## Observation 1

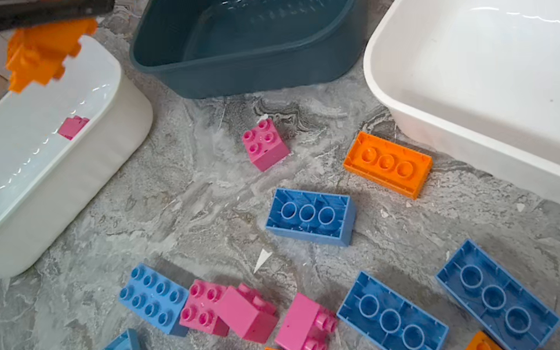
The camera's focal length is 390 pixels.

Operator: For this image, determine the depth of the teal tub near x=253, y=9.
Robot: About 46.1 cm
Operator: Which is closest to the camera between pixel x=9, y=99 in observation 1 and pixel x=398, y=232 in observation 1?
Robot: Pixel x=398, y=232 in observation 1
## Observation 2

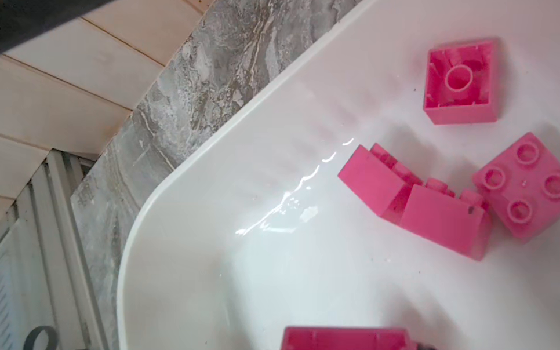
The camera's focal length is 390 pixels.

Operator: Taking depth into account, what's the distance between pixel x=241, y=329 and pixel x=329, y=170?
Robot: About 10.3 cm
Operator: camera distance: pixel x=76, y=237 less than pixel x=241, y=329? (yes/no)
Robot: No
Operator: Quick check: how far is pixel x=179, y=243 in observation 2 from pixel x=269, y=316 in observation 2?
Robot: About 6.6 cm
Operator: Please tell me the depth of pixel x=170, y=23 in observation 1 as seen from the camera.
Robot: About 46.2 cm
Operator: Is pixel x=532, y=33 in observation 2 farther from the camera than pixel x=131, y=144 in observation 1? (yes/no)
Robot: No
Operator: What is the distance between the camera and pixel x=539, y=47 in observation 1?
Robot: About 27.7 cm
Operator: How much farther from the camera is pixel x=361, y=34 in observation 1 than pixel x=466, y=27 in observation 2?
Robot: 16.8 cm
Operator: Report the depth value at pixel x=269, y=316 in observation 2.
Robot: About 23.5 cm
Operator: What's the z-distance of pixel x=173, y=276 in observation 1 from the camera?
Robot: About 35.8 cm
